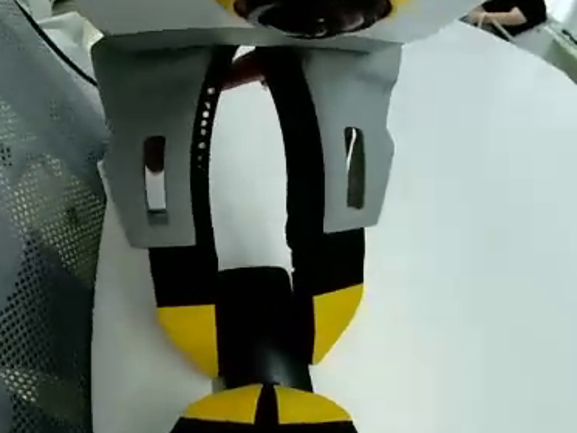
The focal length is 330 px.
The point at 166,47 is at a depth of 0.08 m.
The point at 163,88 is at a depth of 0.09 m.
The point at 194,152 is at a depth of 0.10 m.
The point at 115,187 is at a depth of 0.10 m.
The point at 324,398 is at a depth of 0.09 m.
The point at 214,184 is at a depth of 0.21 m.
